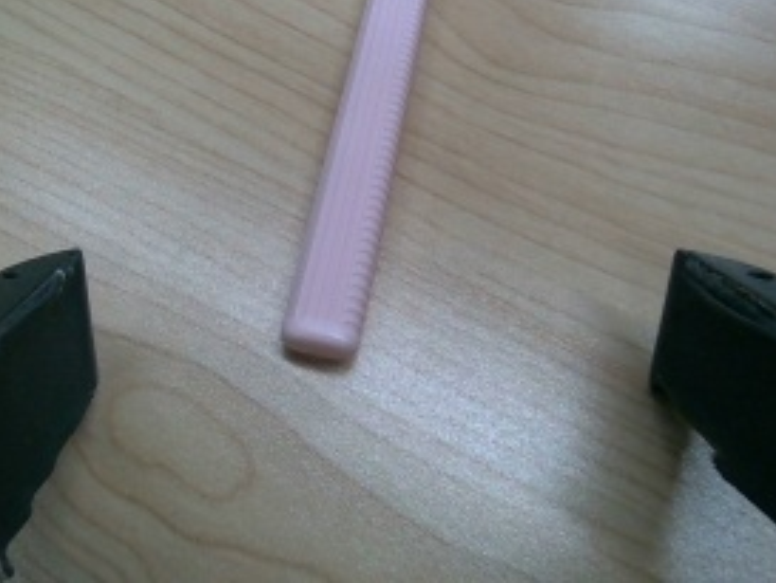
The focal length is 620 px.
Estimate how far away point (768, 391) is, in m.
0.067
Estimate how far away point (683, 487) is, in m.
0.092
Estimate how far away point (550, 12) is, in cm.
13.7
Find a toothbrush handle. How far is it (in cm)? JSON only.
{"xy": [351, 186], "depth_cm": 11.1}
